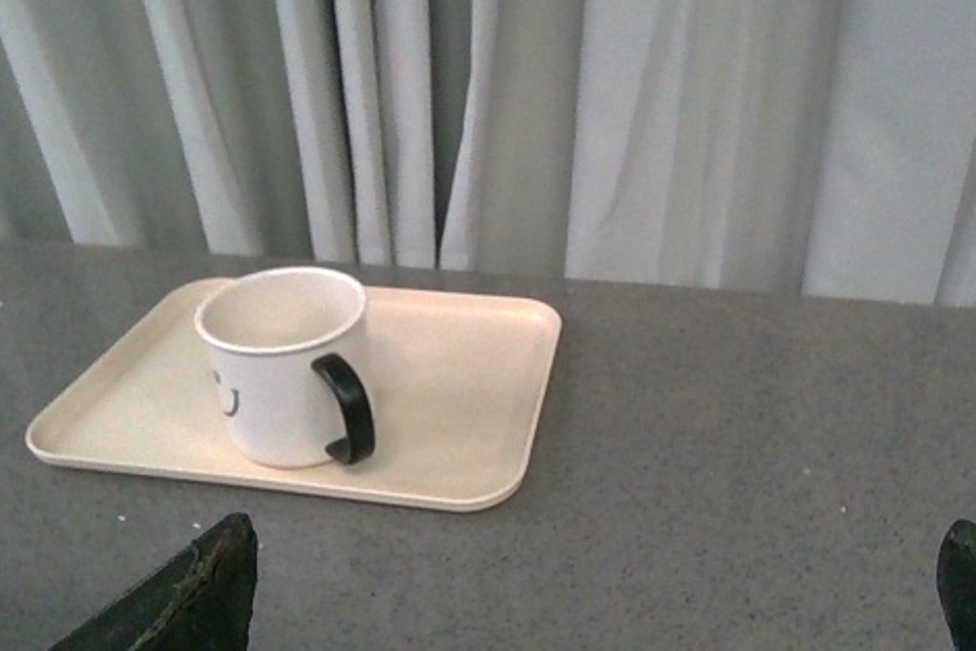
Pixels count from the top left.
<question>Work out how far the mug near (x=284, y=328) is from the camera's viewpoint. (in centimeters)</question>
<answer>About 50.9 centimeters</answer>
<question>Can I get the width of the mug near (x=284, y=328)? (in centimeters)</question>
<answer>About 8.4 centimeters</answer>
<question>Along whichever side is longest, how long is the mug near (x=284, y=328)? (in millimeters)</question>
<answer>About 120 millimeters</answer>
